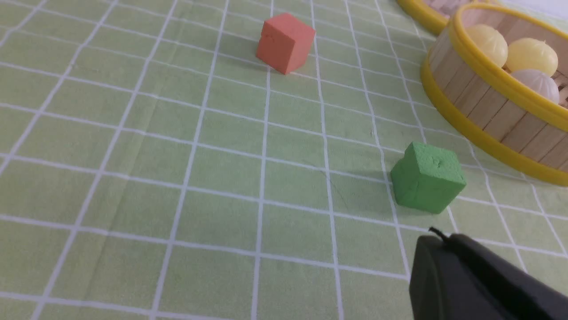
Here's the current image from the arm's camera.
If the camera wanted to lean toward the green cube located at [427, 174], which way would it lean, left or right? right
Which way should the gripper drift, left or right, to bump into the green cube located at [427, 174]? right
